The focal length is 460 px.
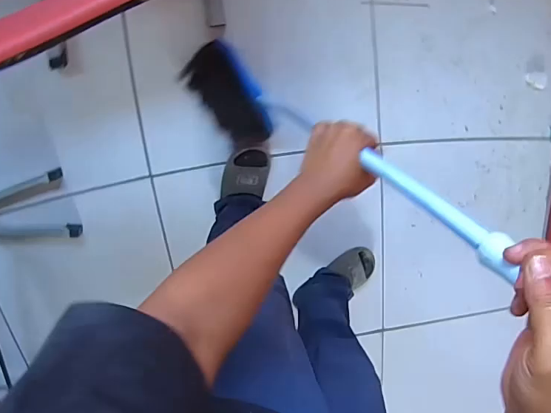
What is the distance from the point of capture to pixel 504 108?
117.3cm

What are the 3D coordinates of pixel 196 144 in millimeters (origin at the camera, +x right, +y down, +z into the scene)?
(-197, -159, 1126)

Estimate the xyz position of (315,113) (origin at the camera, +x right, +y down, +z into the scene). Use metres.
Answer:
(0.096, -0.238, 1.128)

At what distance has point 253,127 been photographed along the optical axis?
3.636 ft

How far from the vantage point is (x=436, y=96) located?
115.1cm

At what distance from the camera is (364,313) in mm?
1345

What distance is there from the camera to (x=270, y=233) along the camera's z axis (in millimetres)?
430

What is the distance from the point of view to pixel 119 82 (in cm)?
106.2

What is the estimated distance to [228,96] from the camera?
108.7cm

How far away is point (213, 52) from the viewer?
3.447 feet

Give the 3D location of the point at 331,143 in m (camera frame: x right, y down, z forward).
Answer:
(0.062, -0.073, 0.516)

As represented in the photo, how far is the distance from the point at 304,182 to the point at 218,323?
0.648 feet

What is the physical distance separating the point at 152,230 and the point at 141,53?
1.527ft

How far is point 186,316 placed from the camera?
333 mm
